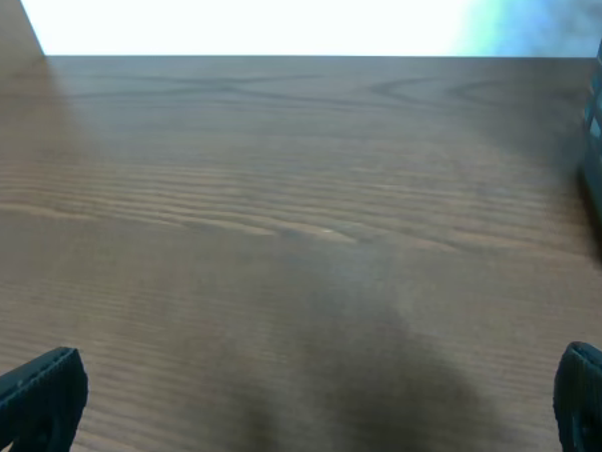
distance from camera to pixel column 164, row 392?
0.246 meters
What is the distance between the camera and pixel column 310, row 346?
0.264 meters
Of pixel column 340, row 351 and pixel column 454, row 158, which lies nearer to the camera?
Pixel column 340, row 351
